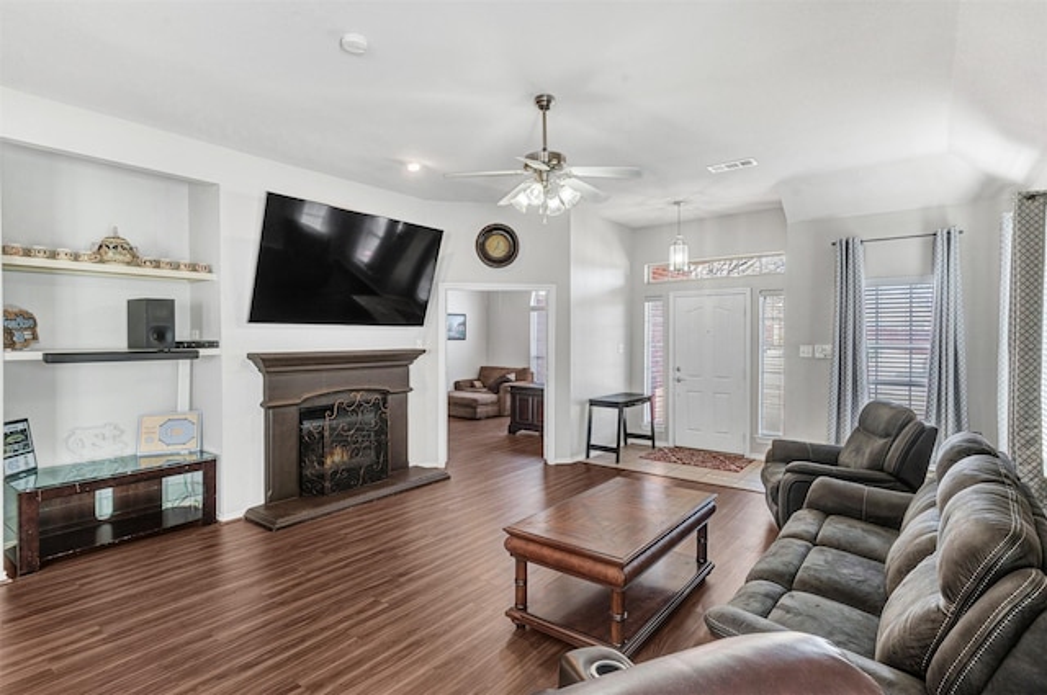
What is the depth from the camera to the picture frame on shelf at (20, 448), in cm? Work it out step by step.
Opposite edges: (12, 420), (21, 475)
True span across the view ≈ 35.7 cm
Apparent span = √((21 − 12)² + (475 − 420)²) = 56 px
Focal length ≈ 550 px
Distance from the camera = focal length × true span / apparent span = 550 × 35.7 / 56 = 350.6 cm
